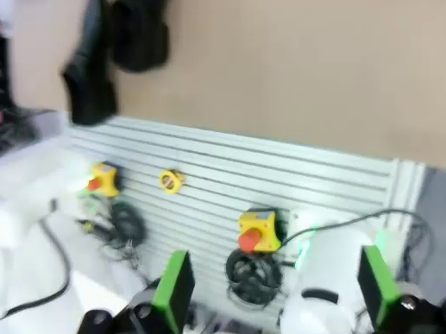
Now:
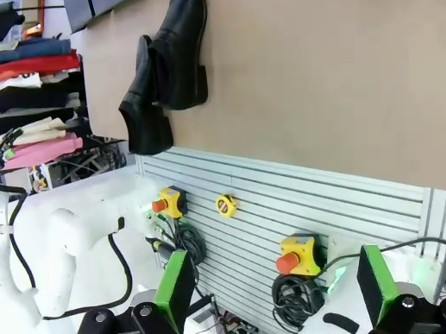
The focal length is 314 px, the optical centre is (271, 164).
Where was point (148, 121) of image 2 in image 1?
[95, 87]
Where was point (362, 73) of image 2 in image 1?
[357, 47]
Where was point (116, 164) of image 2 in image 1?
[32, 139]
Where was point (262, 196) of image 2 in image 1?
[213, 170]
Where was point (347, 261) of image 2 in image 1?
[309, 235]
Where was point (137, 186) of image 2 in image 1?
[67, 163]
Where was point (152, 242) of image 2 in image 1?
[82, 223]
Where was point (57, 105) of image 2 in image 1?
out of view
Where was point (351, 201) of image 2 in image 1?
[315, 174]
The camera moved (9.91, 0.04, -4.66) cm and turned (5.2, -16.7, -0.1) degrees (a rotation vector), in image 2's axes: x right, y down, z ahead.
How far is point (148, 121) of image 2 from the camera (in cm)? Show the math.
In image 1: (95, 87)
Lens distortion: too large to triangulate
Depth ≈ 63.9 cm
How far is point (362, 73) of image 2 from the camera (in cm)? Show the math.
In image 1: (357, 47)
Lens distortion: too large to triangulate
Depth ≈ 39.2 cm
